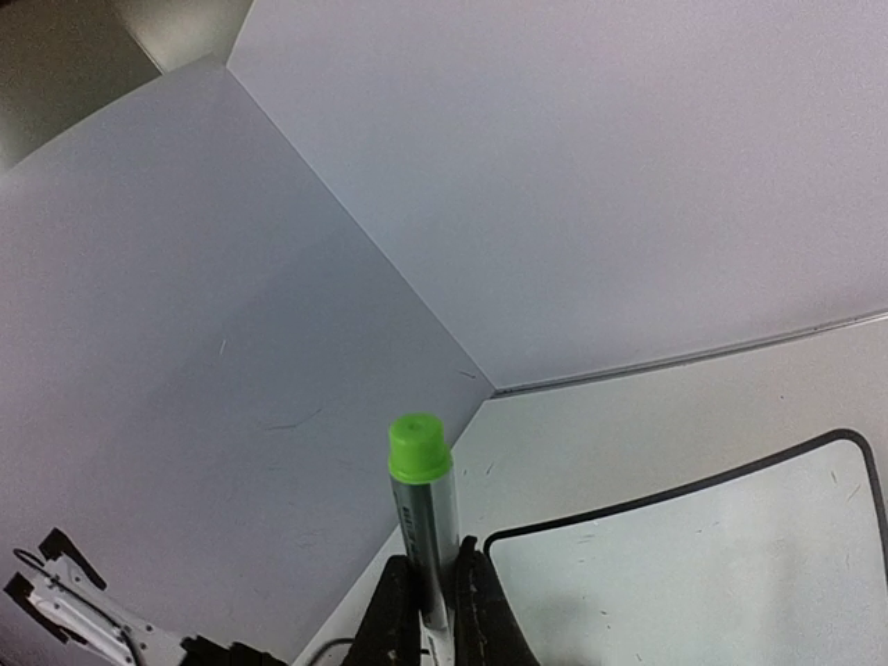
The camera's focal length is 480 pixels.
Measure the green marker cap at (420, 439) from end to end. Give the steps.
Physical size ~ 1.2 cm
Endpoints: (420, 414), (420, 483)
Apparent size = 483 - 414 = 69 px
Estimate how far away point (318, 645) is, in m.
0.677
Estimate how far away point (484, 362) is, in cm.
103.3
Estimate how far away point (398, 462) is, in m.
0.077
